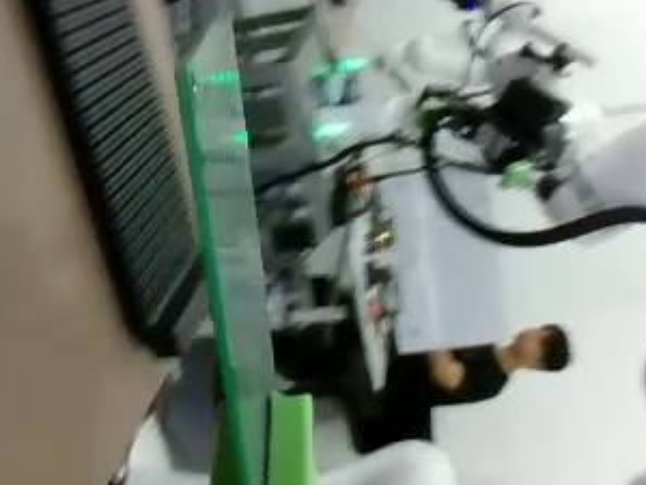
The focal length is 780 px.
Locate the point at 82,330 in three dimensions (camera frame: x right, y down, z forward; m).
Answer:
(-0.193, 0.072, 0.607)

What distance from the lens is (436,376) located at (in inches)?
119.82

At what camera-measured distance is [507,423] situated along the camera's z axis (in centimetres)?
450.6

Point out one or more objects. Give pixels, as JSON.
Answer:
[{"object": "PCB", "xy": [227, 220]}]

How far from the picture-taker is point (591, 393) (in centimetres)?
452.4

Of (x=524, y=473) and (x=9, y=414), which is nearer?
(x=9, y=414)

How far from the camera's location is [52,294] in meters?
0.567

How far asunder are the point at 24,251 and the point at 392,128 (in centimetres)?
241.3

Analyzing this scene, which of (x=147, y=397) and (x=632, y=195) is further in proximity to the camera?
(x=632, y=195)

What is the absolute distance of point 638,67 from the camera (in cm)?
433.5

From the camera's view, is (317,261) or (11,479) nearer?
(11,479)

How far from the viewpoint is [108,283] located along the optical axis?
0.660 m

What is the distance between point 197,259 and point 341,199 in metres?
1.942

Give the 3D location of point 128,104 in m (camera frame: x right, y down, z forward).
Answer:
(-0.176, -0.127, 0.691)

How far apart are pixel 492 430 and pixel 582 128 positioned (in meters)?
3.985

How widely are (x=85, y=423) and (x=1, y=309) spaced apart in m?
0.143

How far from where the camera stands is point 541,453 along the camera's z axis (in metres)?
4.240

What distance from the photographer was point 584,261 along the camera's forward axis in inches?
197.31
